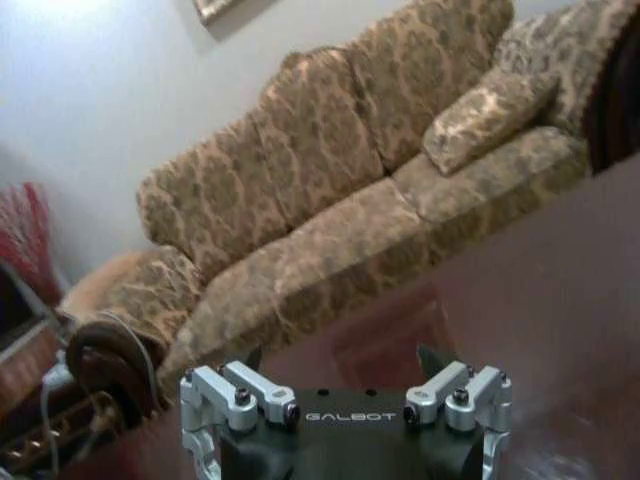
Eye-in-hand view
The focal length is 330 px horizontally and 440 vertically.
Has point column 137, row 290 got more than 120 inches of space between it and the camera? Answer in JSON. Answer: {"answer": false}
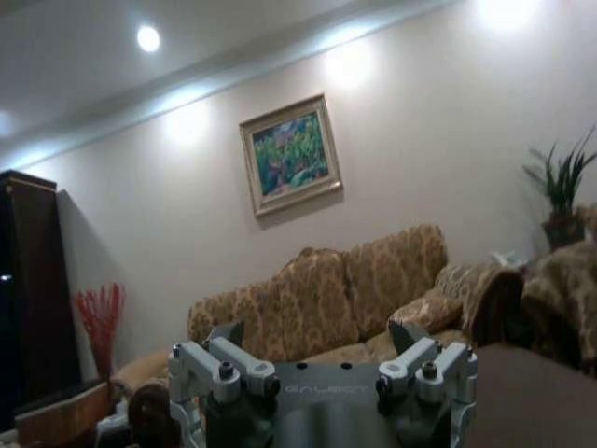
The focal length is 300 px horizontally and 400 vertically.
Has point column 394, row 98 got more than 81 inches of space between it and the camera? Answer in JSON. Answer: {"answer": true}
